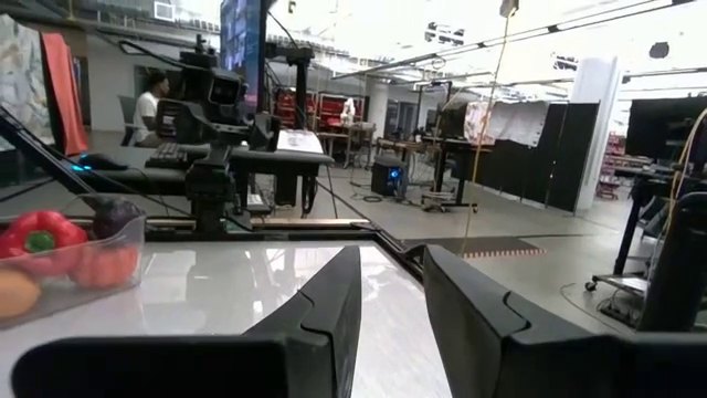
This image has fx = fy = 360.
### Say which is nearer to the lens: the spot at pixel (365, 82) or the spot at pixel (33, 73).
the spot at pixel (33, 73)

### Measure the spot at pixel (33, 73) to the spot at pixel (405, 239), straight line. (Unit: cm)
376 cm

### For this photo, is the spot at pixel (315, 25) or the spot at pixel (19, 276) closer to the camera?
the spot at pixel (19, 276)

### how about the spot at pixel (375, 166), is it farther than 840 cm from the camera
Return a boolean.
false

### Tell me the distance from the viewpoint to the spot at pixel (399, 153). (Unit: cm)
509 cm

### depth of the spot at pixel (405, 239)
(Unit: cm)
314 cm

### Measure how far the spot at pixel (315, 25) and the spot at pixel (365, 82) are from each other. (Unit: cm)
102 cm

